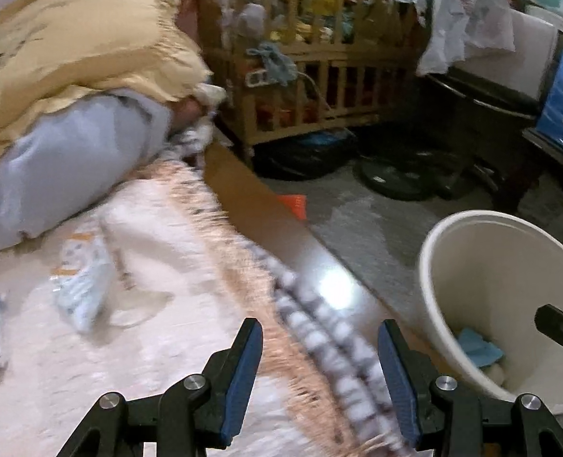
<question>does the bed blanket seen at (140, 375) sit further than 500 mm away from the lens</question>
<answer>No</answer>
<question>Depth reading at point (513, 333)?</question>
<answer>347 mm</answer>
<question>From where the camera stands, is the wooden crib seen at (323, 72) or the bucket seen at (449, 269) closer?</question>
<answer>The bucket</answer>
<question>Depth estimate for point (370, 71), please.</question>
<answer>1025 mm</answer>
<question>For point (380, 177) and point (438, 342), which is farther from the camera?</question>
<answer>Point (380, 177)</answer>
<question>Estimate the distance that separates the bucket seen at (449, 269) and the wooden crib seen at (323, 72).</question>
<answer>866 mm</answer>
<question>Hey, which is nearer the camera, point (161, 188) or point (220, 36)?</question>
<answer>Point (161, 188)</answer>
